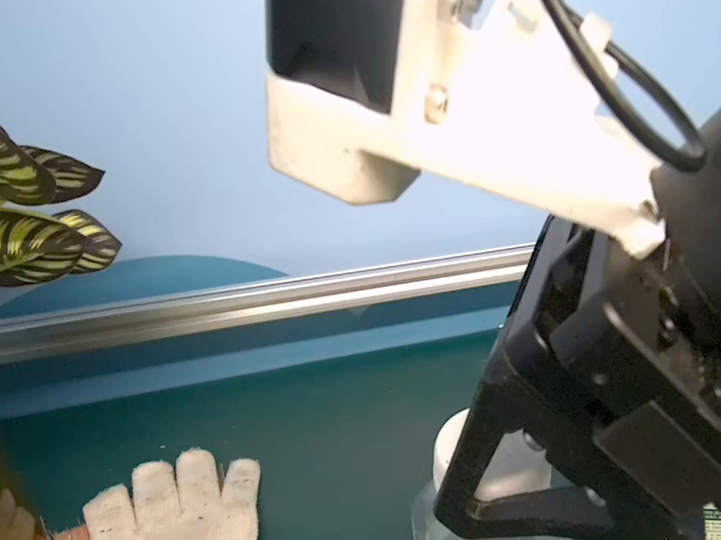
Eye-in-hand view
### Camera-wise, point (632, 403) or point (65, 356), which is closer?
point (632, 403)

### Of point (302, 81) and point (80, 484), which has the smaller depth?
point (302, 81)

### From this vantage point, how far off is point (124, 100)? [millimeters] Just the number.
560

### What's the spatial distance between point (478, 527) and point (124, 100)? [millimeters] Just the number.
502

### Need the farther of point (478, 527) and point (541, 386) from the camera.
point (478, 527)

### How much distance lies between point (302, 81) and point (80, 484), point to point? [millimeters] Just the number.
454

